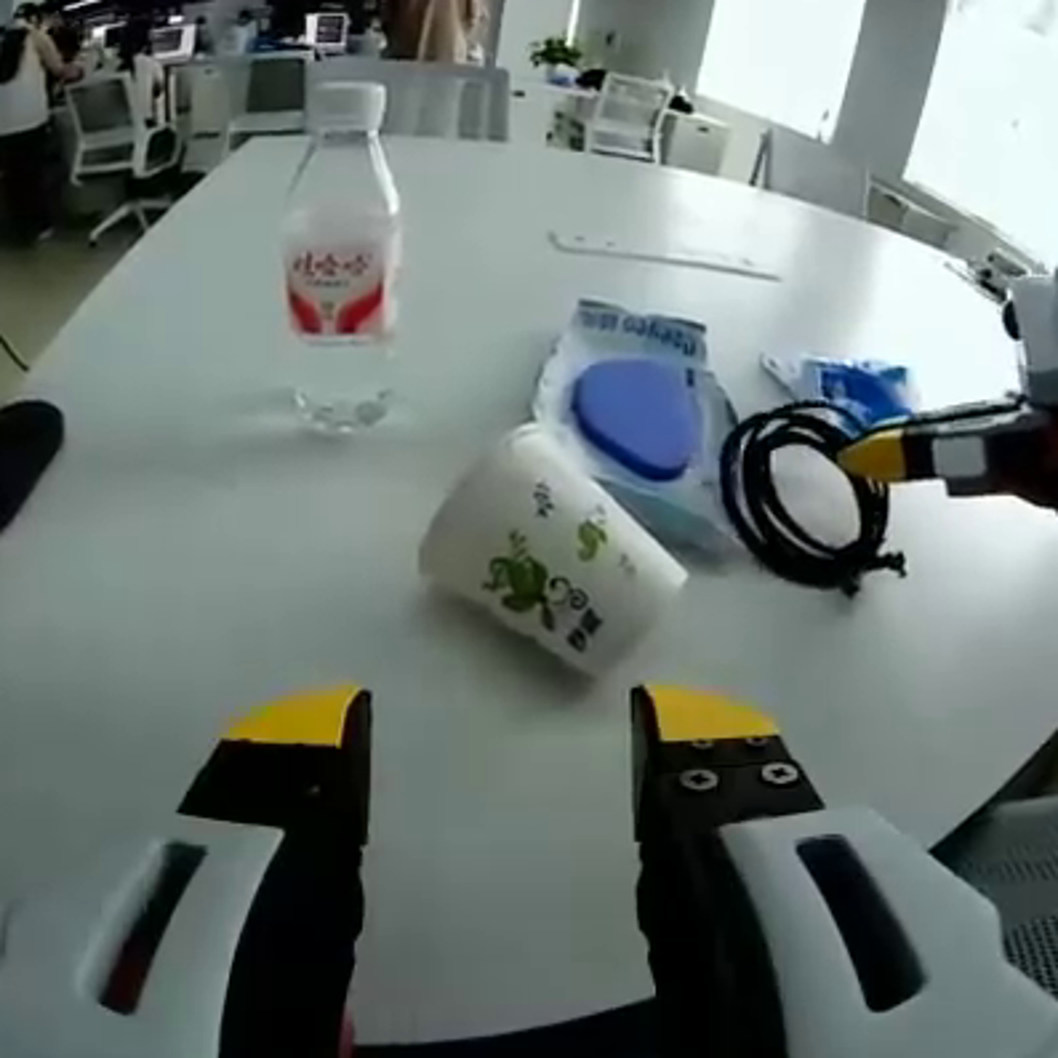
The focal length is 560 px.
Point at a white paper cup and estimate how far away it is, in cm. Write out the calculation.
Location: (547, 582)
Opposite edges: (460, 477), (631, 649)
Apparent span = sqrt((631 - 460)^2 + (649 - 477)^2) = 243 px
Physical span: about 8.2 cm
Depth = focal length * physical span / apparent span = 560 * 8.2 / 243 = 18.9 cm
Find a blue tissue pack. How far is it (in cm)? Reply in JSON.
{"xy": [854, 385], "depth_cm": 38.6}
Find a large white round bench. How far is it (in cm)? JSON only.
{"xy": [166, 611], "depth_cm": 19.3}
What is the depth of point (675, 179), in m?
0.970
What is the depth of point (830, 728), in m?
0.188
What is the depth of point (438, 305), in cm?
41.3
